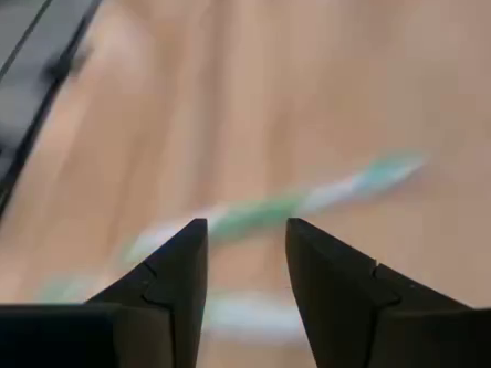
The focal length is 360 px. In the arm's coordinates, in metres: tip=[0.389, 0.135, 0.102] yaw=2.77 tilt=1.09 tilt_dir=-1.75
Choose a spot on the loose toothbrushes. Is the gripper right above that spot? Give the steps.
Loose toothbrushes: pixel (299, 203)
Going straight down, the gripper lands at: (298, 320)
Error right in the picture ≈ 0.011 m
Error up in the picture ≈ 0.065 m
Picture right, in the arm's axes = (cos(yaw), sin(yaw)) = (cos(2.77), sin(2.77)) = (-0.932, 0.363)
Picture up, in the arm's axes = (-sin(yaw), cos(yaw)) = (-0.363, -0.932)
Move = error right × picture right + error up × picture up = 0.011 × (-0.932, 0.363) + 0.065 × (-0.363, -0.932) = (-0.034, -0.057) m
Target = tip + move = (0.389, 0.135) + (-0.034, -0.057) = (0.355, 0.078) m
Length of the move = √((-0.034)² + (-0.057)²) = 0.066 m
Lined up (within 0.02 m)? 0.066 ≥ 0.02, so no
